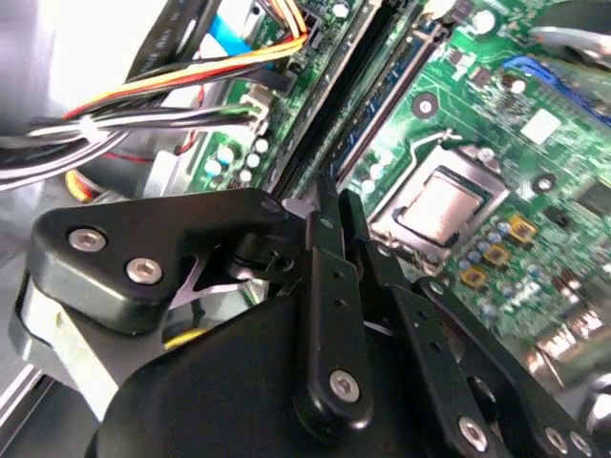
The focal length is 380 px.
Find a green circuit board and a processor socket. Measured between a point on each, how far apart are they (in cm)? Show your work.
Green circuit board: pixel (539, 135), depth ≈ 17.6 cm
Processor socket: pixel (435, 207), depth ≈ 19.3 cm
Offset across the image ≈ 5.5 cm
Depth offset = 19.3 − 17.6 = 1.7 cm
Straight-line distance = √(offset across the image² + depth offset²) = √(5.5² + 1.7²) = 5.8 cm
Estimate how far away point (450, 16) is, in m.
0.137
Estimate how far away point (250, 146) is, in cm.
18.1
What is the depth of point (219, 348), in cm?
6.9
